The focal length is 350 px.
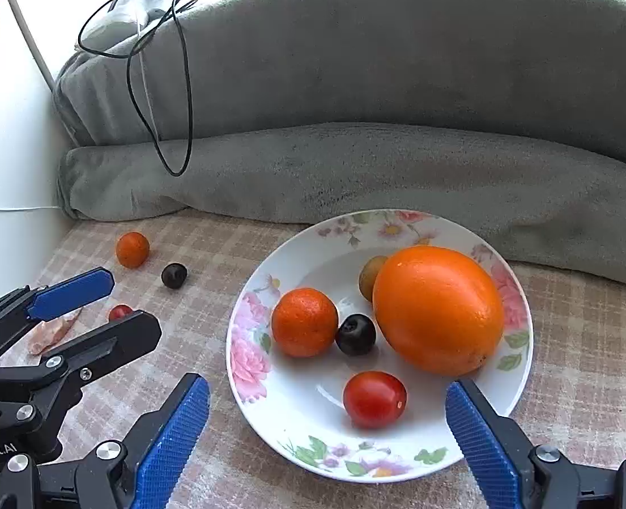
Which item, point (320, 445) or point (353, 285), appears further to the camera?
point (353, 285)

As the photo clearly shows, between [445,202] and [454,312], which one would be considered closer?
[454,312]

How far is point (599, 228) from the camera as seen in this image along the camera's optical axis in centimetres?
18.2

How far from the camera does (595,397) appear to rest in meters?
0.15

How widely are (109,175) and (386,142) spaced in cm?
35.5

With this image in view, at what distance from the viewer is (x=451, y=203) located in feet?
0.78

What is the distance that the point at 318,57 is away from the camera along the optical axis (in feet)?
0.78

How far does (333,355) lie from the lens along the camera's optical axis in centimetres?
20.8

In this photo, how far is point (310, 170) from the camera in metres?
0.27

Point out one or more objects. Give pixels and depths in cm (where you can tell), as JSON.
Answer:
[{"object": "floral white plate", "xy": [300, 428], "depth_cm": 16.6}, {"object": "cherry tomato", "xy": [119, 312]}, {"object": "dark plum", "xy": [174, 275], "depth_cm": 28.6}, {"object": "mandarin", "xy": [303, 320], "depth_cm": 19.2}, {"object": "kiwi", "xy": [371, 275]}]

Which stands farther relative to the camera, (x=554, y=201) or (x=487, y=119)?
(x=487, y=119)

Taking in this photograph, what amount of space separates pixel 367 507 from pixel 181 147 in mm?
350

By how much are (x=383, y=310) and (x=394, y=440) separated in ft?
0.22

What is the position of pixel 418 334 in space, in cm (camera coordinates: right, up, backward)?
(5.0, -3.7, -15.8)

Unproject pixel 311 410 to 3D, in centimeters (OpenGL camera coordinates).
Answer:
(-0.1, -8.6, -18.0)

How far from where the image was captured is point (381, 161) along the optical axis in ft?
0.83

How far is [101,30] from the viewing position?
0.30 m

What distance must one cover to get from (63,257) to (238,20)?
379 mm
